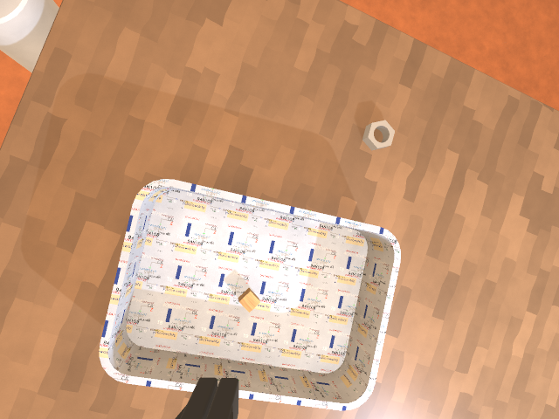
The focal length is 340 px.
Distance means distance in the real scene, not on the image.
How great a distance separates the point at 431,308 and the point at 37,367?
1.566 ft

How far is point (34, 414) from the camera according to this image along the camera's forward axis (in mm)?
374

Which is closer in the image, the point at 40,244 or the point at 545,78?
the point at 40,244

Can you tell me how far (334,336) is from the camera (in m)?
0.43

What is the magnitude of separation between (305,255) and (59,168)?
296 millimetres

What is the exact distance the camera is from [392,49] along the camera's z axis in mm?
447

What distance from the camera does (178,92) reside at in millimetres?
399

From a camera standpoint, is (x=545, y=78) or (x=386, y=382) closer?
(x=386, y=382)

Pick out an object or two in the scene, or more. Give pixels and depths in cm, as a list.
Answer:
- nut (385, 132): 43.7 cm
- bin (291, 277): 42.2 cm
- cube (249, 299): 39.5 cm

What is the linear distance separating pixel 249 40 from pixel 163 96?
123 mm

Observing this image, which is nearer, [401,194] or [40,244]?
[40,244]

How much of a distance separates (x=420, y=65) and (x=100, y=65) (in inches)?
15.48

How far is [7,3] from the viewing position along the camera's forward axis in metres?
0.35

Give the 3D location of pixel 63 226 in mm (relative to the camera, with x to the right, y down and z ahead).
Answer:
(-238, 19, 378)

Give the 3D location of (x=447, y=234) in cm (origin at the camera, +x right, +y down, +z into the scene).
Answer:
(22.6, 3.3, 46.4)

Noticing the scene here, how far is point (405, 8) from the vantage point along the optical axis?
1.31 meters

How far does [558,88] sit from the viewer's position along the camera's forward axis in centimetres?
143.5

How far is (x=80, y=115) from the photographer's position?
0.38m
